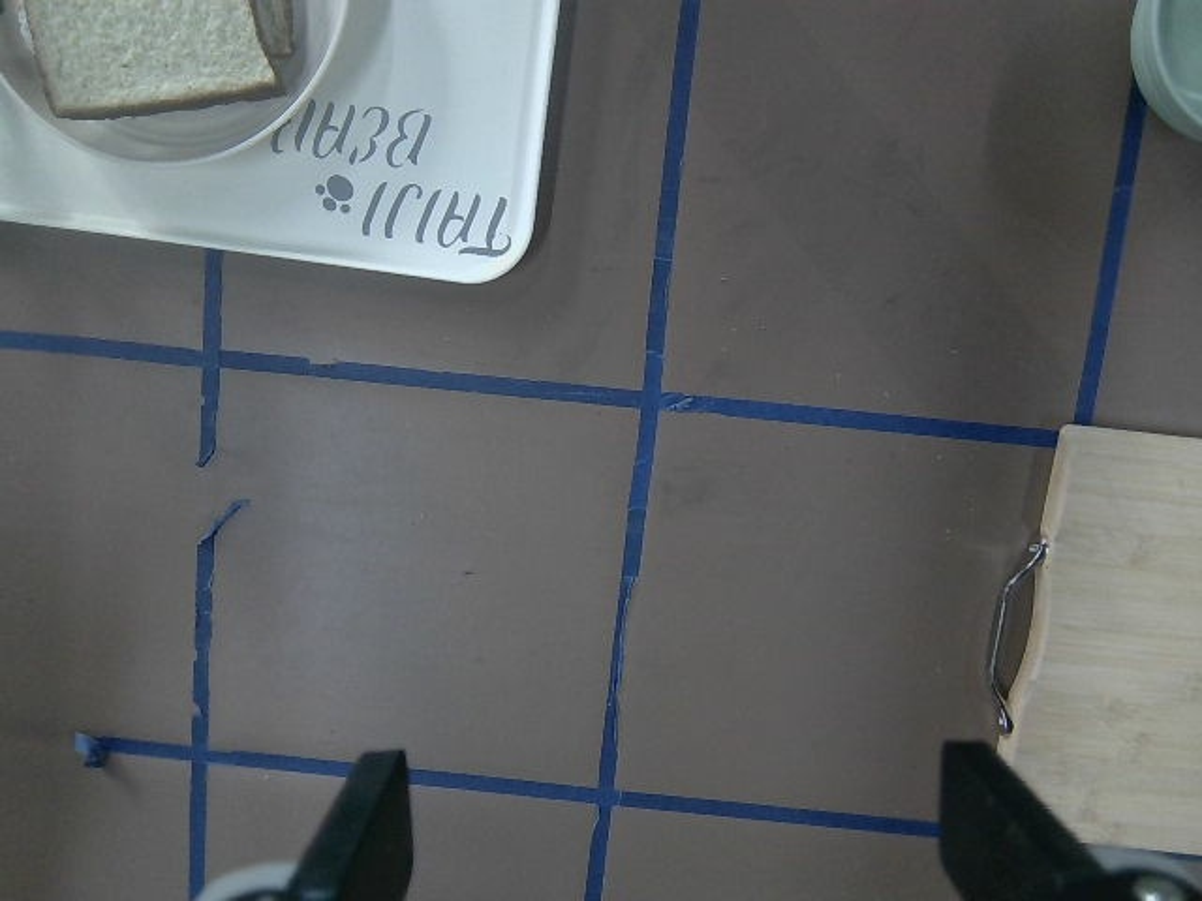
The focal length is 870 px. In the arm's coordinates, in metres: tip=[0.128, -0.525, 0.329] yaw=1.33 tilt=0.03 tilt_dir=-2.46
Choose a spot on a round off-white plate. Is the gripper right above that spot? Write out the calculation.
Round off-white plate: at (190, 136)
Where the gripper would land: (641, 497)
Offset right in the image ≈ -0.236 m
Offset up in the image ≈ 0.204 m
Image right, in the arm's axes = (cos(yaw), sin(yaw)) = (cos(1.33), sin(1.33)) = (0.238, 0.971)
Image up, in the arm's axes = (-sin(yaw), cos(yaw)) = (-0.971, 0.238)
Move = offset right × image right + offset up × image up = -0.236 × (0.238, 0.971) + 0.204 × (-0.971, 0.238) = (-0.254, -0.181) m
Target = tip + move = (0.128, -0.525) + (-0.254, -0.181) = (-0.126, -0.706) m
Distance to move = √((-0.254)² + (-0.181)²) = 0.312 m
Lined up (within 0.02 m)? 0.312 ≥ 0.02, so no
